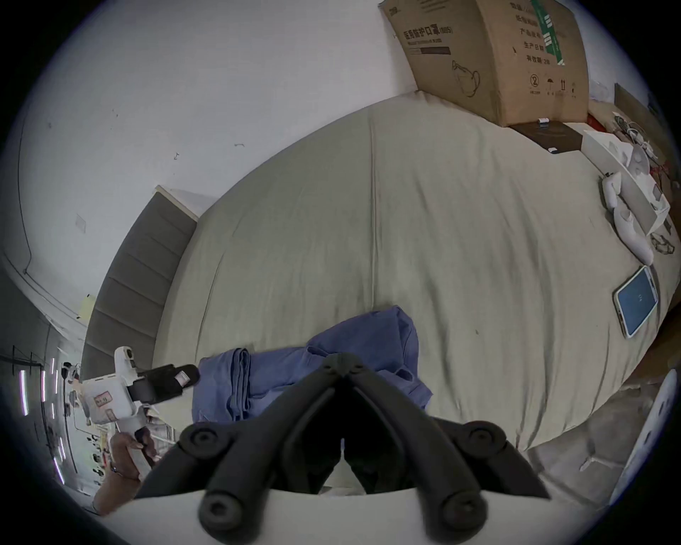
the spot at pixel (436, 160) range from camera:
35.6 centimetres
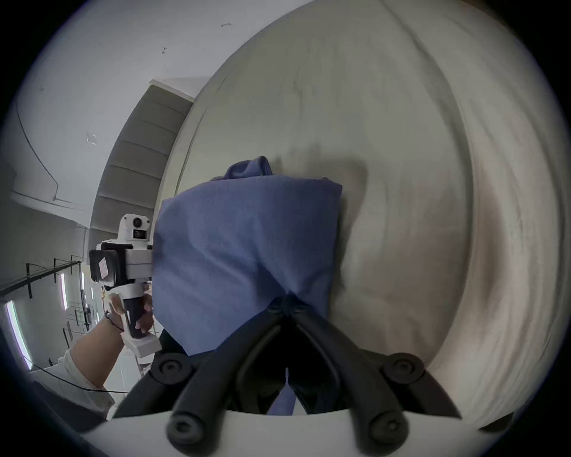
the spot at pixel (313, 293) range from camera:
9.1 centimetres
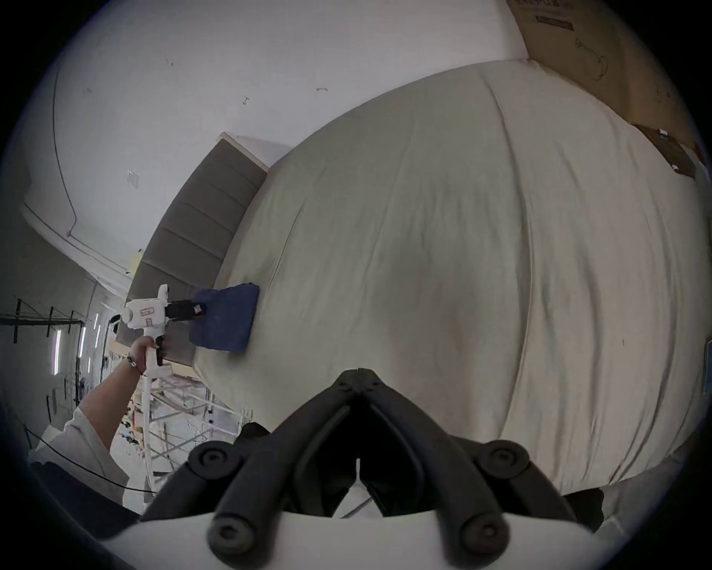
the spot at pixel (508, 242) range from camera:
20.3 centimetres
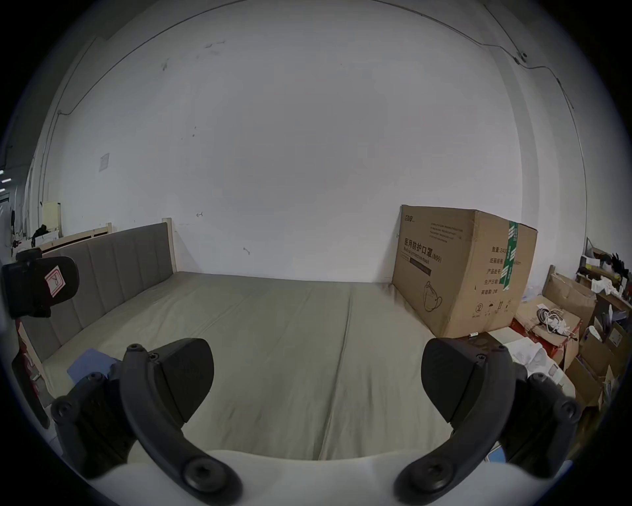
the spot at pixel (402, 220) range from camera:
104.1 centimetres
